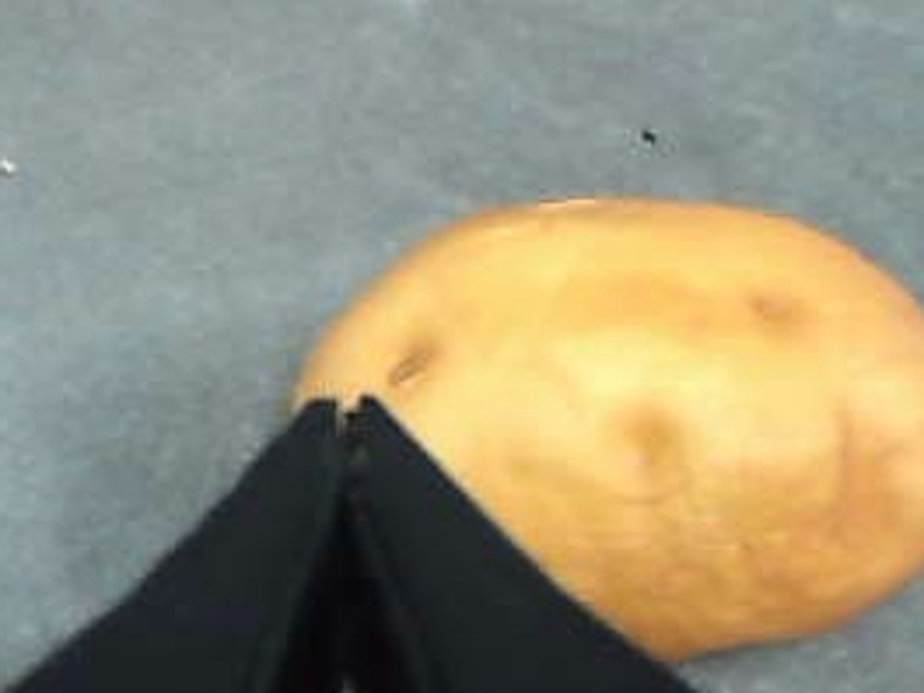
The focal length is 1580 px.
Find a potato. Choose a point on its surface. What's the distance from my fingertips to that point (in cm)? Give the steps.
Where the fingertips would meet: at (353, 513), depth ≈ 12.3 cm
Potato: at (666, 418), depth ≈ 19.4 cm
Forward = object depth - fingertip depth = 19.4 - 12.3 = 7.1 cm
Right of the fingertips ≈ 3.9 cm
Down from the fingertips ≈ 0.5 cm
Total distance = √(forward² + right² + down²) = √(7.1² + 3.9² + 0.5²) = 8.1 cm
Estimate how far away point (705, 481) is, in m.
0.19
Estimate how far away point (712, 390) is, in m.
0.20
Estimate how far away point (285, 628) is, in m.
0.09
